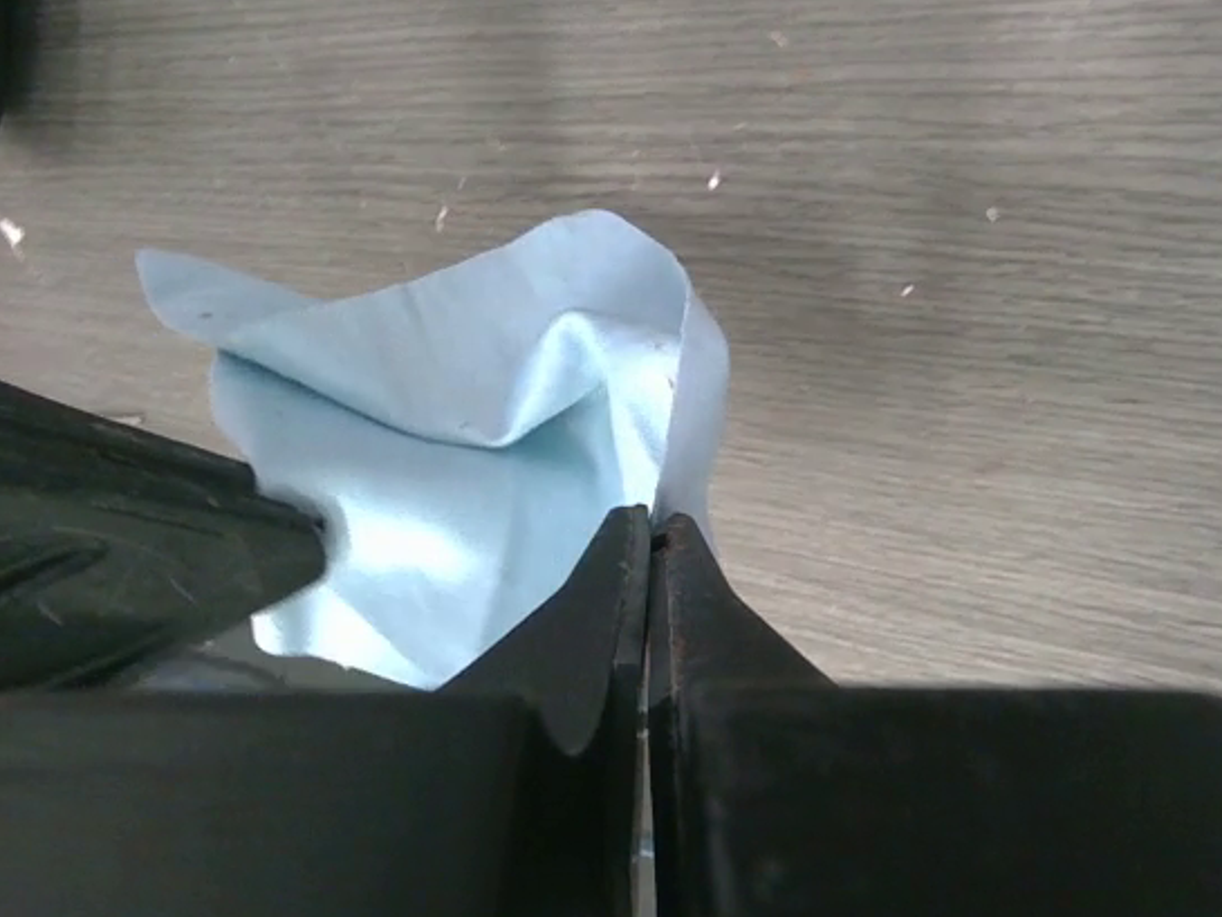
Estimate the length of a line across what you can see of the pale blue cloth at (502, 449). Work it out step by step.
Actual size ≈ 7.9 cm
Opposite edges: (255, 472), (720, 430)
Size in pixels = √((720 - 255)² + (472 - 430)²) = 467 px
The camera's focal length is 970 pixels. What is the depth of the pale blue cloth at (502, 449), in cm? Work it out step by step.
Depth = focal length · actual size / size in pixels = 970 · 7.9 / 467 = 16.4 cm
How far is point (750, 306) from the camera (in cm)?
22.4
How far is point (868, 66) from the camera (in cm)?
19.5
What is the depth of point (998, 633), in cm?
22.3
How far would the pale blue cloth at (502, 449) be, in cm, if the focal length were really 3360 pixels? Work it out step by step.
Depth = focal length · actual size / size in pixels = 3360 · 7.9 / 467 = 56.8 cm
